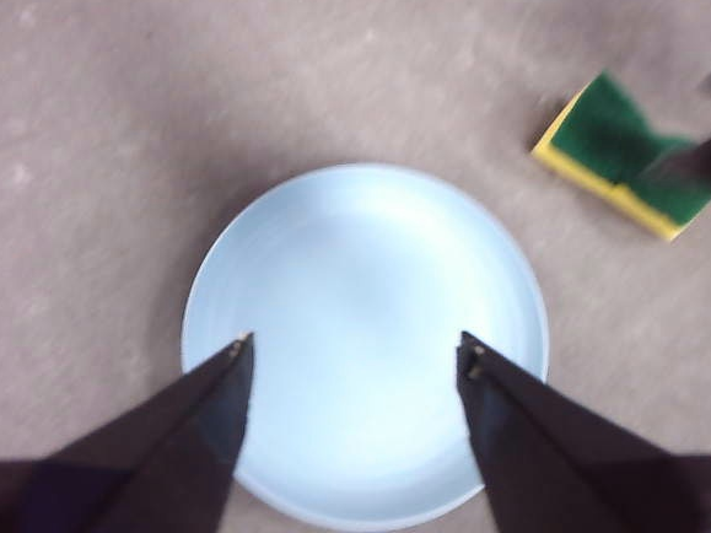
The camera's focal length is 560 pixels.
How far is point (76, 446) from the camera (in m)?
0.08
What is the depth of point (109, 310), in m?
0.34
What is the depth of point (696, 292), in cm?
35.4
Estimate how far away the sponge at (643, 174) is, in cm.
33.7
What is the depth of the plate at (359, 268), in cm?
32.6
